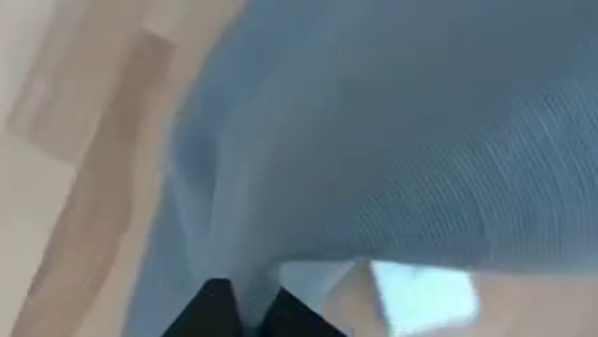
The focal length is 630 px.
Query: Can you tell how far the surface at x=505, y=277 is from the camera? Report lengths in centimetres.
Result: Approximately 21.0 centimetres
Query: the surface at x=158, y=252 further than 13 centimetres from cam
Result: Yes
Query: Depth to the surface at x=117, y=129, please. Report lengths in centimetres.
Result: Approximately 21.2 centimetres
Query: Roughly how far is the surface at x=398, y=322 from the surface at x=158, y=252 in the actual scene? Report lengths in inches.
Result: Approximately 3.3 inches
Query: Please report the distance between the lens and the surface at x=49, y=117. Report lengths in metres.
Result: Approximately 0.213 metres
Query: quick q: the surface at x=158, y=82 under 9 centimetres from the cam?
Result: No
